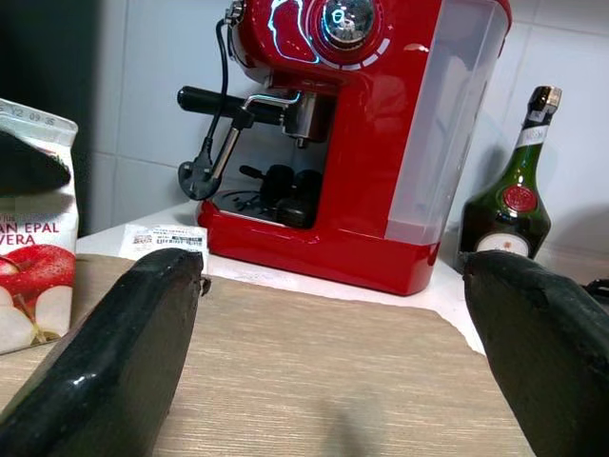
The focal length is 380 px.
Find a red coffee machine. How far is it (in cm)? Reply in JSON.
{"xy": [362, 143], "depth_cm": 34.6}
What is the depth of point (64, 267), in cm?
18.4
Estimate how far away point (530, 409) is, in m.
0.07
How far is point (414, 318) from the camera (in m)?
0.32
